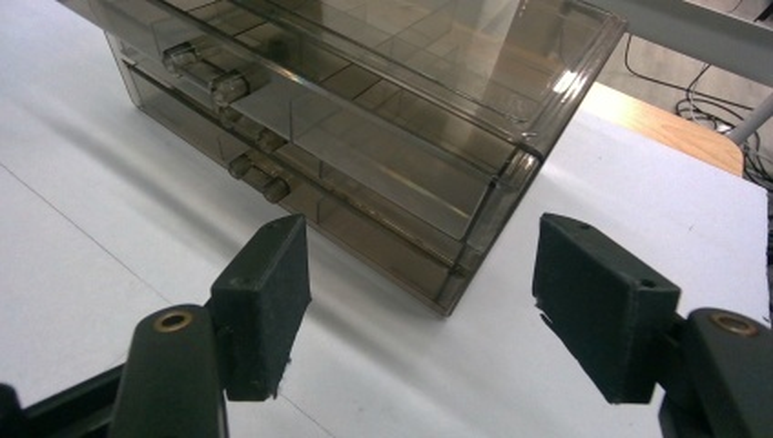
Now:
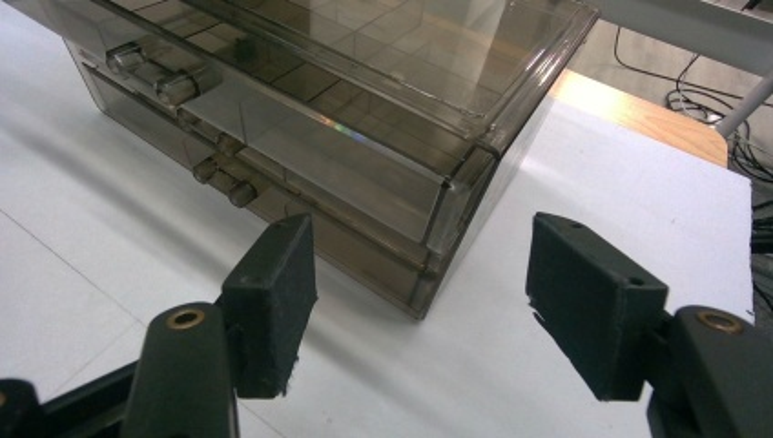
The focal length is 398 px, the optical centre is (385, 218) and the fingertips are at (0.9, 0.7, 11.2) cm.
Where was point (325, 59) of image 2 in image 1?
[371, 61]
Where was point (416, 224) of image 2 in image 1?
[457, 222]
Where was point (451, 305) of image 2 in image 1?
[477, 303]
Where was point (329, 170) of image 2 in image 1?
[369, 168]
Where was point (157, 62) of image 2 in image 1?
[210, 62]
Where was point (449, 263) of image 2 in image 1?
[482, 261]
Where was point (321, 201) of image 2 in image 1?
[355, 198]
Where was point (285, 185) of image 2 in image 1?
[319, 182]
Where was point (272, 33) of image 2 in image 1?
[319, 35]
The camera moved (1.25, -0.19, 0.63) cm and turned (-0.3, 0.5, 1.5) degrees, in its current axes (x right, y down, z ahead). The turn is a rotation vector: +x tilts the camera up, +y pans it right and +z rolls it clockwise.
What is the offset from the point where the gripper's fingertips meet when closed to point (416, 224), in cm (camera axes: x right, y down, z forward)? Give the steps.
In image 1: (457, 222)
Lens distortion: small
Corrected for the turn = (457, 222) rotated by (0.3, -0.5, -1.5) degrees = (453, 218)
Disparity in x = 453 - 416 = 37 px
Pixels from centre = 453 - 385 = 68 px
Depth = (focal length * move right - pixels from centre * move ahead) / disparity = (398 * 1.25 - 68 * 0.63) / 37 = (497.5 - 42.84) / 37 = 454.66 / 37 = 12.3 cm
Right of the camera = (x - centre x) * depth / focal length = (416 - 385) * 12.3 / 398 = 1.0 cm
Down from the camera = (y - centre y) * depth / focal length = (224 - 218) * 12.3 / 398 = 0.2 cm
Offset = (right, down, depth) - fingertips = (1.0, 0.2, 12.3) - (0.9, 0.7, 11.2) = (0.1, -0.5, 1.1) cm
Between the fingers? maybe
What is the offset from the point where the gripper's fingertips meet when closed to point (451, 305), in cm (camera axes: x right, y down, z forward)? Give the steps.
In image 1: (477, 303)
Lens distortion: small
Corrected for the turn = (477, 303) rotated by (0.3, -0.5, -1.5) degrees = (475, 298)
Disparity in x = 475 - 451 = 24 px
Pixels from centre = 475 - 385 = 90 px
Depth = (focal length * move right - pixels from centre * move ahead) / disparity = (398 * 1.25 - 90 * 0.63) / 24 = (497.5 - 56.7) / 24 = 440.8 / 24 = 18.4 cm
Right of the camera = (x - centre x) * depth / focal length = (451 - 385) * 18.4 / 398 = 3.1 cm
Down from the camera = (y - centre y) * depth / focal length = (305 - 218) * 18.4 / 398 = 4.0 cm
Offset = (right, down, depth) - fingertips = (3.1, 4.0, 18.4) - (0.9, 0.7, 11.2) = (2.2, 3.3, 7.2) cm
Between the fingers? no
